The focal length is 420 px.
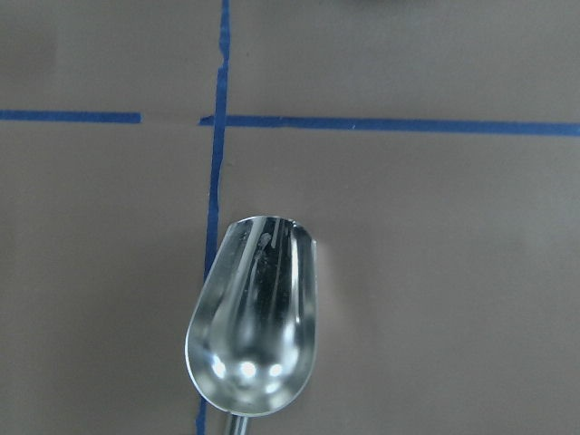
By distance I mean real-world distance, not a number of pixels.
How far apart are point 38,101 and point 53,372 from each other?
0.815 ft

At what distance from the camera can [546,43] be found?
1.057 feet

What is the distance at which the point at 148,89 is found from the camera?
37.1cm

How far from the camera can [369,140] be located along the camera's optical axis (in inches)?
13.43

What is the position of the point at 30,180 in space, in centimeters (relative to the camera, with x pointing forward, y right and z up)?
(38.5, -24.0, 3.3)

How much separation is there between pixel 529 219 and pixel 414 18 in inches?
7.21

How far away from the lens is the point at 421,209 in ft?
1.10

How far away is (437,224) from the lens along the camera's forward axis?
332 millimetres

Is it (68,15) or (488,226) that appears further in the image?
(68,15)

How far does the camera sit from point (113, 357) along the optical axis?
1.214 ft

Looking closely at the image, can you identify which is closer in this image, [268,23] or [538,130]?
[538,130]

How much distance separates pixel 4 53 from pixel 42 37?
0.133 feet

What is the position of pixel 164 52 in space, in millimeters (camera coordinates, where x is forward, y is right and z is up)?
(369, -112, 145)

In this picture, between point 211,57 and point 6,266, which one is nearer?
point 211,57

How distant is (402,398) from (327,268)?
0.12 metres

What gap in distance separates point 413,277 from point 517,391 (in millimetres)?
116

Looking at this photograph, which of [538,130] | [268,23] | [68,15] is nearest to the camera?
[538,130]

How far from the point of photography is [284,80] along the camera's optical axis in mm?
353

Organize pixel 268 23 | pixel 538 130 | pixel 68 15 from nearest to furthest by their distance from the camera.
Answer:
1. pixel 538 130
2. pixel 268 23
3. pixel 68 15

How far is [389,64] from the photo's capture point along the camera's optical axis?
339 mm

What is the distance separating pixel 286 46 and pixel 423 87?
0.387 feet

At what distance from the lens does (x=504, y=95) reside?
326mm

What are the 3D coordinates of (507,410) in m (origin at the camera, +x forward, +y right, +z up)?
(0.322, 0.167, -0.151)
